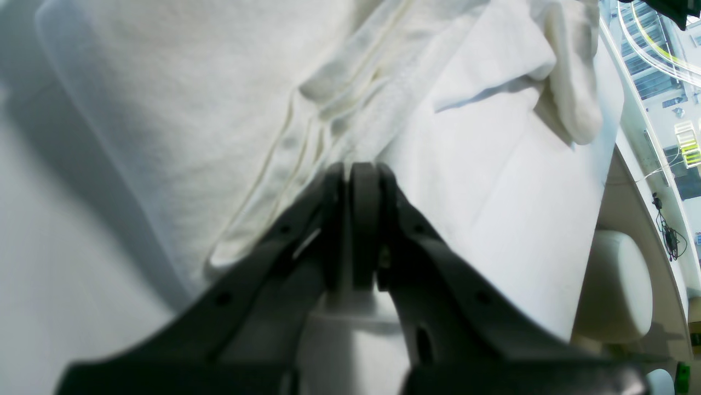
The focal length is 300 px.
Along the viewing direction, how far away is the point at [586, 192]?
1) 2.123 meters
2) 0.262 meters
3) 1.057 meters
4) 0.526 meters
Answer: 2
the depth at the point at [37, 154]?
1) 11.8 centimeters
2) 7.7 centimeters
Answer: 2
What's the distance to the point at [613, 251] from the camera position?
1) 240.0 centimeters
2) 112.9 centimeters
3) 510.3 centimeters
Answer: 2
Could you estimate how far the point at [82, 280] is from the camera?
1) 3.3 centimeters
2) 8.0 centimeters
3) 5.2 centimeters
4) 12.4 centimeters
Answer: 2
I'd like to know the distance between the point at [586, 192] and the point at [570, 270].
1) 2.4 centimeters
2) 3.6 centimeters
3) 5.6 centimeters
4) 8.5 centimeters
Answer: 4
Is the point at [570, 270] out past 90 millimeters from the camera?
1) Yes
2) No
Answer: 1
